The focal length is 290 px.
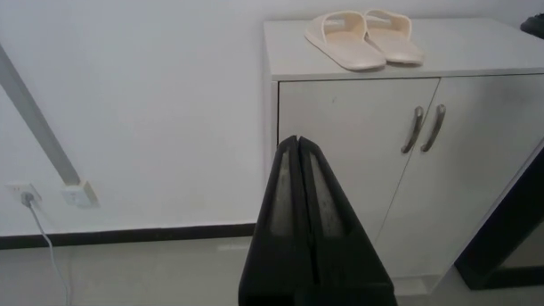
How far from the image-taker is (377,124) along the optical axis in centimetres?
52.5

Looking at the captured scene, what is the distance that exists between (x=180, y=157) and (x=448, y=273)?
42.52 inches

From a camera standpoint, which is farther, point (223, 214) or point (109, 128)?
point (223, 214)

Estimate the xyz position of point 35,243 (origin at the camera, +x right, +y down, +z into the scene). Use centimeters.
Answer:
(-89.4, 34.0, 107.9)

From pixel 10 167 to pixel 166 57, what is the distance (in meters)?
0.618

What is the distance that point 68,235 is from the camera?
1068 mm

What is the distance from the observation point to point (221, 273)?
1061 millimetres

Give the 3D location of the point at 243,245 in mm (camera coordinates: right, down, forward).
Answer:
(-111, 353, 1100)

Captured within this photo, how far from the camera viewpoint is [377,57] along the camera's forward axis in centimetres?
46.3

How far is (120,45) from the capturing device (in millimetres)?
696

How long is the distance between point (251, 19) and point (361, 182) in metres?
0.454

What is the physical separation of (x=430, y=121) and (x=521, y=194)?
1.663ft

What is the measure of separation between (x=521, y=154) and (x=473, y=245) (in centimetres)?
53.0

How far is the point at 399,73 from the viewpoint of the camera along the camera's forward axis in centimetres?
47.1

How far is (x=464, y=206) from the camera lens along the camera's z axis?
70.0 cm

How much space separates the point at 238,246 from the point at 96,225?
1.738 feet

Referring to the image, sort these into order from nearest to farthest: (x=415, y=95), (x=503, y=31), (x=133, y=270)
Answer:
(x=415, y=95), (x=503, y=31), (x=133, y=270)

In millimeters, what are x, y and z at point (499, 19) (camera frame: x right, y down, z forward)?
(600, -353, 762)

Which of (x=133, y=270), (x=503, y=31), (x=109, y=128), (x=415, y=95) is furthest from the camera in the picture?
(x=133, y=270)

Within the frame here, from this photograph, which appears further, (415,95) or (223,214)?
(223,214)

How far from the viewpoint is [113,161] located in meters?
0.896

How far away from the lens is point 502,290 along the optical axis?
105.8 centimetres

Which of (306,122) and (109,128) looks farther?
(109,128)
